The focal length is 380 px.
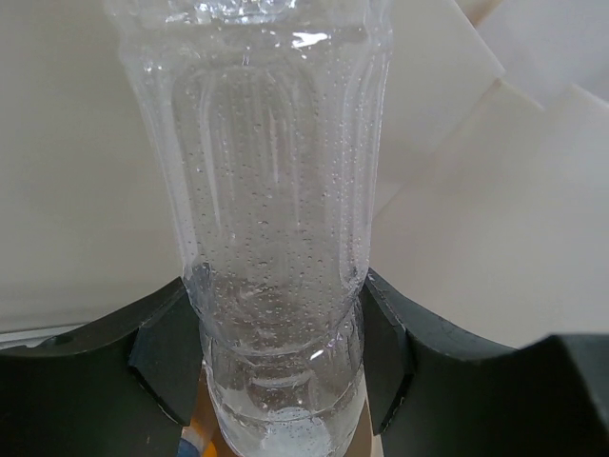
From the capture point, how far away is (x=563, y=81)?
1.860 feet

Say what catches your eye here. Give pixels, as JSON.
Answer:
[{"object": "bottle", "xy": [277, 190]}]

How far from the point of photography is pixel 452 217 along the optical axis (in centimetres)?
55.8

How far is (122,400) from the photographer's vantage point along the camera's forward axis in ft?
0.251

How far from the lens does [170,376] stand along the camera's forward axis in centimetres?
10.4

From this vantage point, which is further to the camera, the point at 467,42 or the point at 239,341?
the point at 467,42

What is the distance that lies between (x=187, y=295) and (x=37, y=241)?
331 mm

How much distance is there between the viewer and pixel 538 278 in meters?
0.478

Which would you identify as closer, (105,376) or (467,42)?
(105,376)

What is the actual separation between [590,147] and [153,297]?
1.751 feet

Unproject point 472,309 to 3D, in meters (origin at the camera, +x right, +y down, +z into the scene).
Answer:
(0.252, 0.112, 0.534)

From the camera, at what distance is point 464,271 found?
1.782 feet

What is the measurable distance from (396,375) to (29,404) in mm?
73

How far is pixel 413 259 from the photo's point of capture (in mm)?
599

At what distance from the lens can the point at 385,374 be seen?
0.328ft

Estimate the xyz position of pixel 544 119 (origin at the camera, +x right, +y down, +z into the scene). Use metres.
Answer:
(0.321, -0.146, 0.479)

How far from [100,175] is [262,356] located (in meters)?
0.303

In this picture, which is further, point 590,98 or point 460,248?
point 460,248
